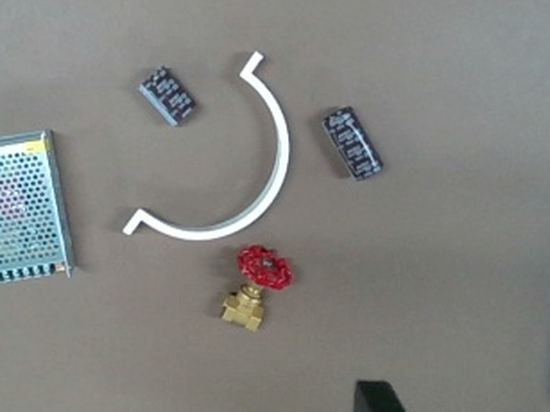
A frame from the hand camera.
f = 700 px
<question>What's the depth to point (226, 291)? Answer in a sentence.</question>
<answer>The range from the camera to point (226, 291) is 660 mm.</answer>
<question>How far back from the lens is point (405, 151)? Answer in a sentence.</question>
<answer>The camera is separated from point (405, 151) by 655 mm.</answer>
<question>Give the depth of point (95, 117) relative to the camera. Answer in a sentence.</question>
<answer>Judging by eye, point (95, 117) is 613 mm from the camera.</answer>
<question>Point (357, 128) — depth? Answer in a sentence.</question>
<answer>Seen from the camera, point (357, 128) lies at a depth of 618 mm.</answer>
